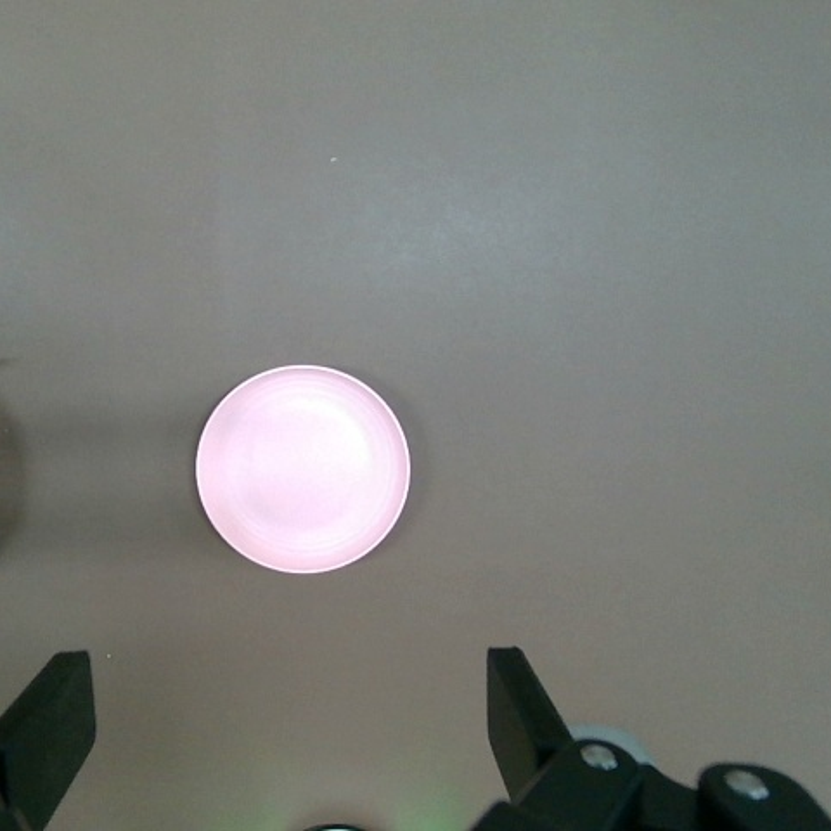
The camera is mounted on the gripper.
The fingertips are 47 centimetres off the table.
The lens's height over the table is 63 centimetres.
